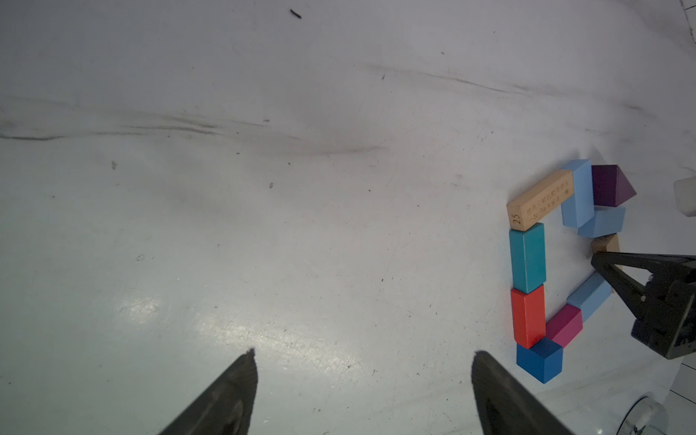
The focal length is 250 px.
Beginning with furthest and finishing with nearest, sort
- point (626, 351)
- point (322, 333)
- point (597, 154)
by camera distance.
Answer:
point (626, 351) > point (597, 154) > point (322, 333)

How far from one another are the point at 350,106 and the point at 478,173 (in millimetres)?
125

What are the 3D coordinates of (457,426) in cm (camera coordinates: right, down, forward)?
(11.5, 20.7, 26.1)

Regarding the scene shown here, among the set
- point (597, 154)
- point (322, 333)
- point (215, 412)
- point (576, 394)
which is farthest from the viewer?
point (576, 394)

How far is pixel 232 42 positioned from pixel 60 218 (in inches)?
4.51

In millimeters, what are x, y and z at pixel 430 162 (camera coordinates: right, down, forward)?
(64, -40, 193)

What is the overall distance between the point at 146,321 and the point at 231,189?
0.269 feet

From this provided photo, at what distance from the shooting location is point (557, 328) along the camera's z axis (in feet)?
0.93

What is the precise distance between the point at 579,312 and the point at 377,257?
27.7 cm

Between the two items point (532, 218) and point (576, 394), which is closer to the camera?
point (532, 218)

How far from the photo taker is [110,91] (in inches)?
4.69

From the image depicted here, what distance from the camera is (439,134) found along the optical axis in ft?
0.63

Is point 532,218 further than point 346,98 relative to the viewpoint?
Yes

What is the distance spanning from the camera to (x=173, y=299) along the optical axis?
143 mm

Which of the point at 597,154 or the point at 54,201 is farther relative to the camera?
the point at 597,154

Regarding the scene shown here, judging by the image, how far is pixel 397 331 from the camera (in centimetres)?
20.9

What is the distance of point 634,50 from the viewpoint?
0.27 meters

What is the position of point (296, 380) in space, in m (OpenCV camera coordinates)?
(-0.037, 0.110, 0.181)

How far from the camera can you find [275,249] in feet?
0.52

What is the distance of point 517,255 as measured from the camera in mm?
240

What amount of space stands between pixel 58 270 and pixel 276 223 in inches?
4.03

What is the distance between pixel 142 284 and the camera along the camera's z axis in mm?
136

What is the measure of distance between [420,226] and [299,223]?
3.80 inches
